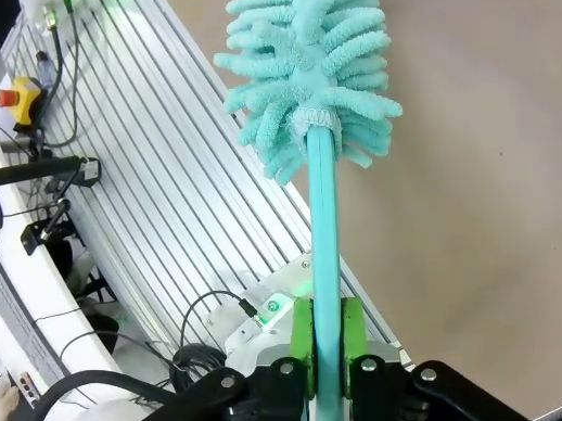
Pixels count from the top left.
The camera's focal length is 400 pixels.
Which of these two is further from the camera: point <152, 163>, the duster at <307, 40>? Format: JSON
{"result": "point <152, 163>"}

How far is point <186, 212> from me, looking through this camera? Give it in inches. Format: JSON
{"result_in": 25.4}

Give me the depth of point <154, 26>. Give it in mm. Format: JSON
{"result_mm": 580}

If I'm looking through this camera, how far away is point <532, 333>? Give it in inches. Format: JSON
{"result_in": 12.3}

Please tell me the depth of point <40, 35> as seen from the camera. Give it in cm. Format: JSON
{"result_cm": 65.9}

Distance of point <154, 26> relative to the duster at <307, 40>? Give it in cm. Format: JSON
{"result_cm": 54.3}

